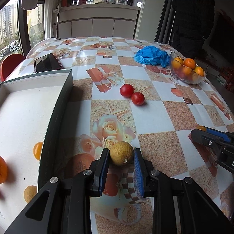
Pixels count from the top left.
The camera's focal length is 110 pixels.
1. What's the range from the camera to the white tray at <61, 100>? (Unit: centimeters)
13.9 centimeters.
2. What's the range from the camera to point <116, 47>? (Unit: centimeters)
36.6 centimeters.
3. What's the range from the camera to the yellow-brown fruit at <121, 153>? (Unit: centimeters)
10.6 centimeters.
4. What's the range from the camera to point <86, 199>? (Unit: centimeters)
5.0 centimeters.
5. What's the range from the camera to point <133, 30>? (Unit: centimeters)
119.1 centimeters.
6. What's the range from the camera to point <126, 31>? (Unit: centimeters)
120.2 centimeters.
